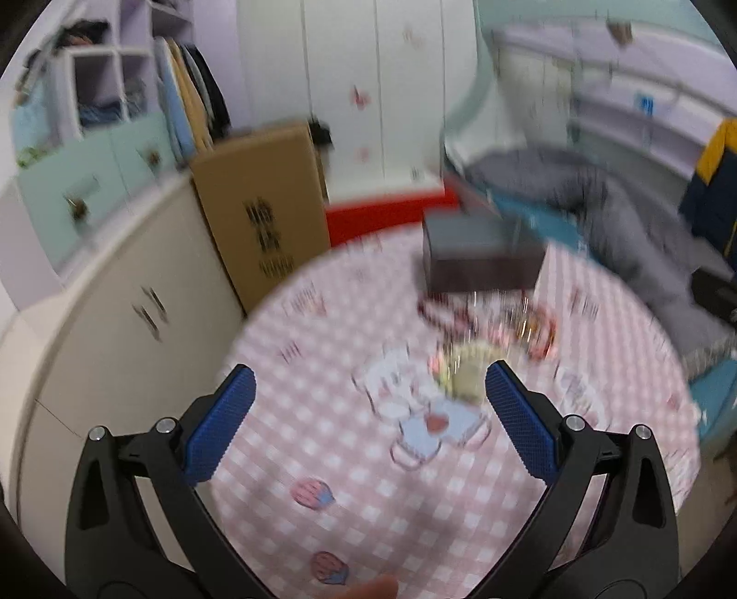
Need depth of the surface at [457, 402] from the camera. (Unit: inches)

9.2 in

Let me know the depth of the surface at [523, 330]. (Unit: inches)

11.1 in

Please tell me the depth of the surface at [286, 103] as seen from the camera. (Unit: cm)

130.2 cm

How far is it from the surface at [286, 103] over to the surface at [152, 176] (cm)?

91.2 cm

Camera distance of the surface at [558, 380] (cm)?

22.9 cm

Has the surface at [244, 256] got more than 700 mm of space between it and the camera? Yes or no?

yes

